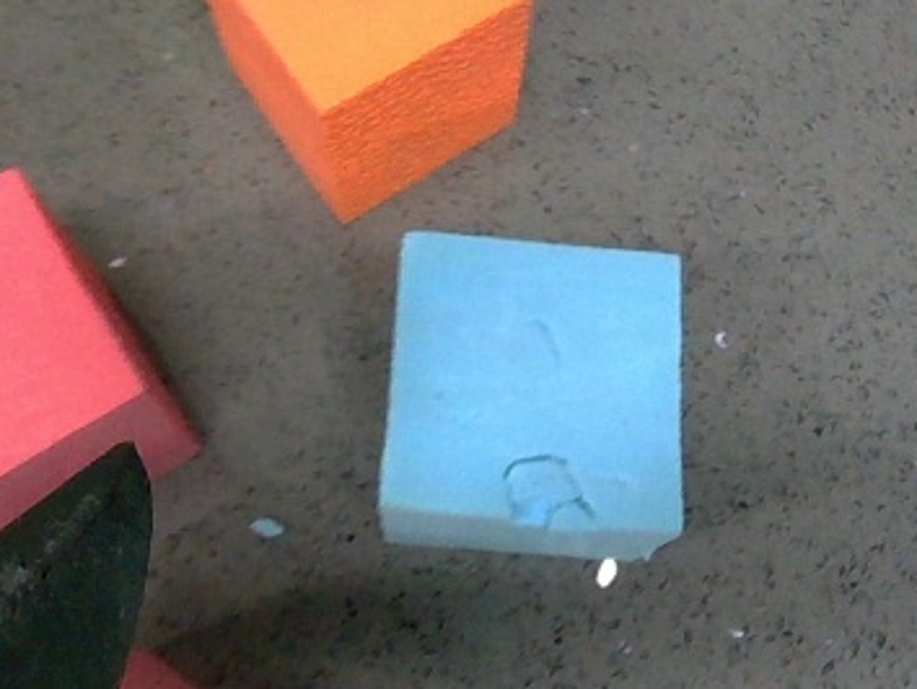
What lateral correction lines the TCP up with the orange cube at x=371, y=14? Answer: left 3.4 centimetres
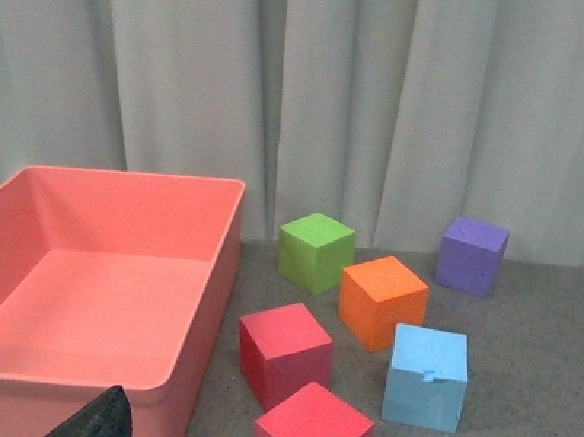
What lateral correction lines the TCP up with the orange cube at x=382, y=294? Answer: right 5.1 centimetres
